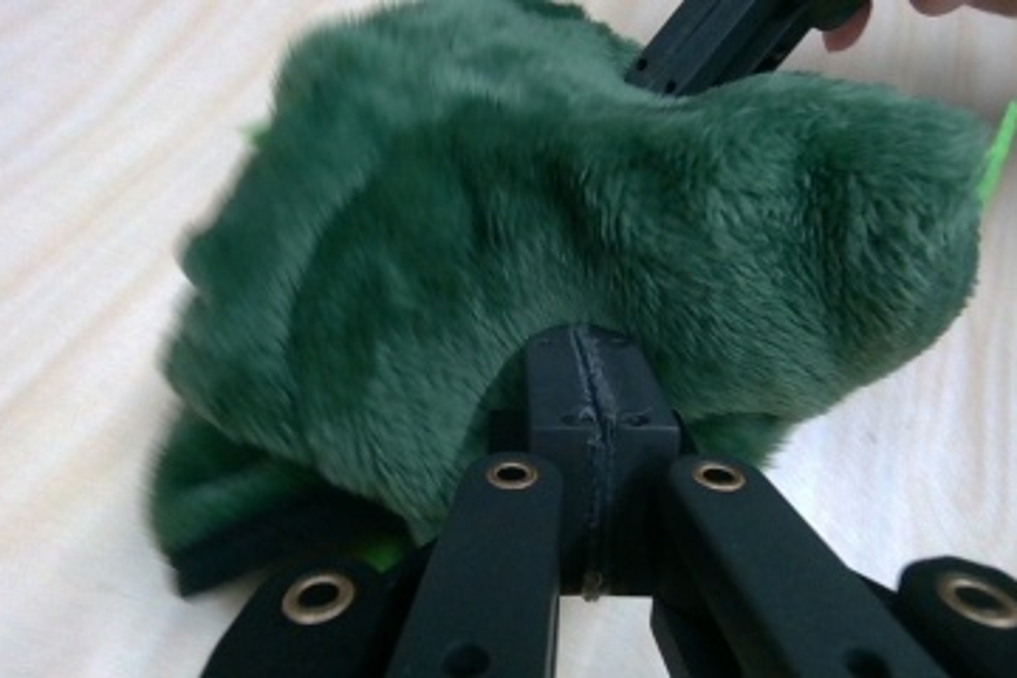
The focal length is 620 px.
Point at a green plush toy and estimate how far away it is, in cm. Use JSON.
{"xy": [484, 199], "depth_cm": 11.0}
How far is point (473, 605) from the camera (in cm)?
5.3
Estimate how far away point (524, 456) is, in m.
0.075
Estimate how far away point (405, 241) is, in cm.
11.2
